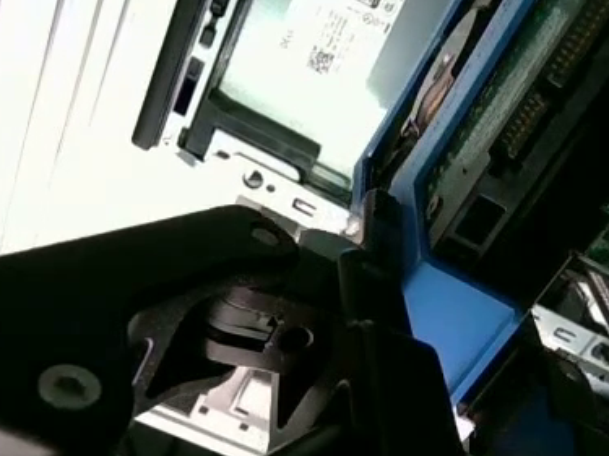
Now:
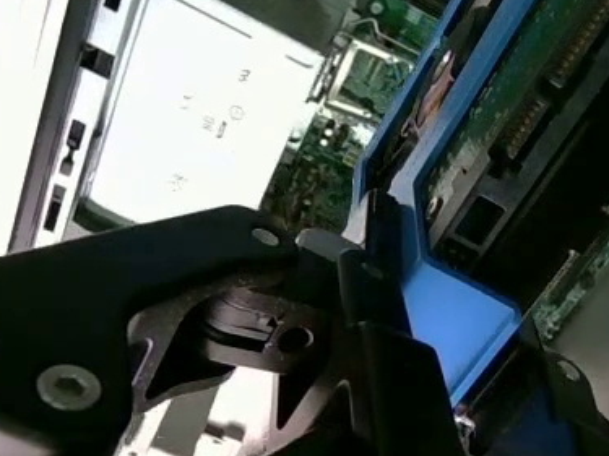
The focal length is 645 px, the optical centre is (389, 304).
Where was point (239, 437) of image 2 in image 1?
hidden
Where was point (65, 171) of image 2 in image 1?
[206, 41]
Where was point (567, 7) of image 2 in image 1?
moved
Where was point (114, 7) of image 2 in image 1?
out of view
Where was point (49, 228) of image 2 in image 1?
[180, 109]
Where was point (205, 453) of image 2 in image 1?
hidden
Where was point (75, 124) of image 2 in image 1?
out of view
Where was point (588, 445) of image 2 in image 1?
on the gripper
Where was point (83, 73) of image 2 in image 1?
out of view
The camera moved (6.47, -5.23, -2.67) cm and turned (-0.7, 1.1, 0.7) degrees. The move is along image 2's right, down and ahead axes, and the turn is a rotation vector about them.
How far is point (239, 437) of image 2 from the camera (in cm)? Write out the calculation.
Same point in image 1: hidden, so can't triangulate
Estimated depth ~ 58.8 cm
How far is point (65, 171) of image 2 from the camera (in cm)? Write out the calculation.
Same point in image 1: (206, 41)
Lens distortion: small
With the camera's turn undone = (206, 41) rotated by (0.7, -1.1, -0.7) degrees = (188, 33)
Shift in y = 33 - 171 = -138 px
Pixels from centre = 33 - 304 = -271 px
Depth = (focal length * move down - pixels from centre * move ahead) / shift = (645 * (-5.23) - (-271) * (-2.67)) / (-138) = (-3373.35 - 723.57) / (-138) = -4096.92 / (-138) = 29.7 cm
